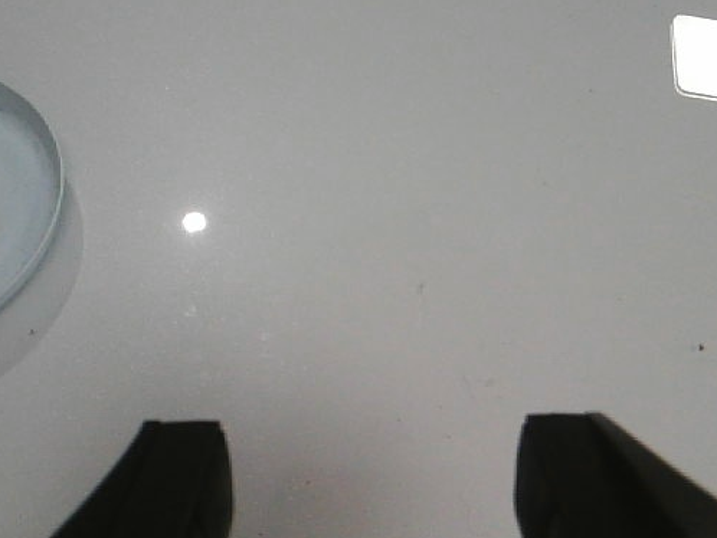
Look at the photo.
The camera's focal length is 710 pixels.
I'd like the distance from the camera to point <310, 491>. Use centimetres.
32.7
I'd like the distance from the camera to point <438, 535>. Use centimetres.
32.2
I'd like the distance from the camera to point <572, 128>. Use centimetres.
44.8
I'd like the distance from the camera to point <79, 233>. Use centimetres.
38.3
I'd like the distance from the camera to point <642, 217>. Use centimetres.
41.9
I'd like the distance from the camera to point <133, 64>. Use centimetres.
44.5
